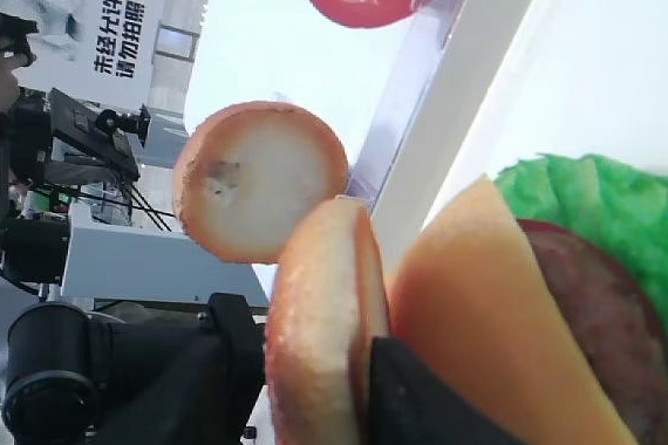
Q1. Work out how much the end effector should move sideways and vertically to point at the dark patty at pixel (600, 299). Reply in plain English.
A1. Aligning the claw with the dark patty at pixel (600, 299) in the tool frame takes 7.5 cm to the right and 0.7 cm up.

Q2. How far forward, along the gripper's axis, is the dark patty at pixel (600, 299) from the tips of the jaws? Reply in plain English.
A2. Moving straight along its axis, the tool tip reaches the level of the dark patty at pixel (600, 299) after 2.2 cm.

